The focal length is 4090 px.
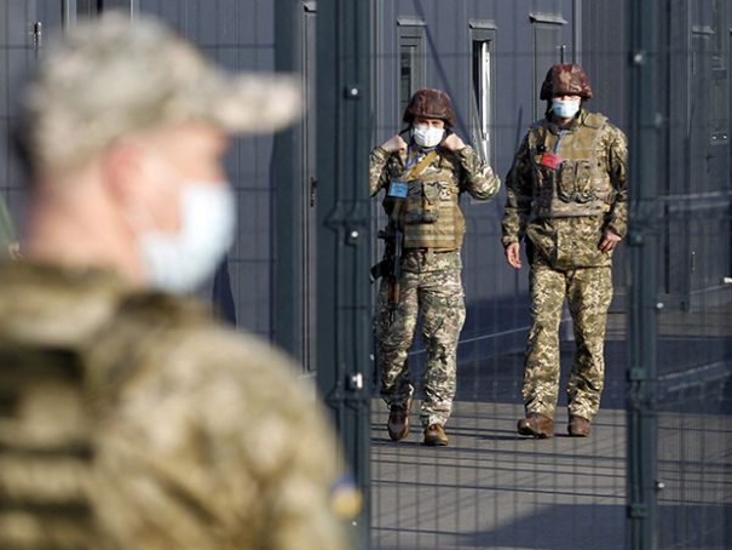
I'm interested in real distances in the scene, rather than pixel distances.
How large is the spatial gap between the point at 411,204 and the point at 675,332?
1183cm

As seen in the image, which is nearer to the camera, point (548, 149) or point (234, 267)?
point (234, 267)

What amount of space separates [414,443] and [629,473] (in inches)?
503

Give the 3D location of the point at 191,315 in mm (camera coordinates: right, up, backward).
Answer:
(-178, -41, -4179)

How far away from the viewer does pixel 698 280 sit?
13.3 meters

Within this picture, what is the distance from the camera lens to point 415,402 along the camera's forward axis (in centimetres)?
2846

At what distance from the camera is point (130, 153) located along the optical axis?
14.0ft

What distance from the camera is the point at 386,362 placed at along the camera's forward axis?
83.7 feet

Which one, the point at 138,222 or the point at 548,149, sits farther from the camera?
the point at 548,149

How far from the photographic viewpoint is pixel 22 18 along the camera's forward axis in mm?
19433

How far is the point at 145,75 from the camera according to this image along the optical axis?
4302mm

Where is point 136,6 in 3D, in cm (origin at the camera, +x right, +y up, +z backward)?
(-121, 141, -2153)

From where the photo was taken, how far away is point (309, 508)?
13.7 feet

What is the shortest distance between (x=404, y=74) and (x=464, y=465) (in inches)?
211

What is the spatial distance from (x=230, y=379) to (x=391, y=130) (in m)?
21.6

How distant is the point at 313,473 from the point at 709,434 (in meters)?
9.32

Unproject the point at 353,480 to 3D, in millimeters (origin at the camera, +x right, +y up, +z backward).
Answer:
(-36, -618, -12333)

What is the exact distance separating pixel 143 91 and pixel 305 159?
64.9 ft

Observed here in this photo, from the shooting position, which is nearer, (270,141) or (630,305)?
(630,305)

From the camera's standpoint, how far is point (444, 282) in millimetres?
24880

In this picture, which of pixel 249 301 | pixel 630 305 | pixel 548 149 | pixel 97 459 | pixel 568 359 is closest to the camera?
pixel 97 459

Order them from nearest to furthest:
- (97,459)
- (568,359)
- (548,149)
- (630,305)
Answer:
1. (97,459)
2. (630,305)
3. (548,149)
4. (568,359)

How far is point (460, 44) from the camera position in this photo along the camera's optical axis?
27823mm
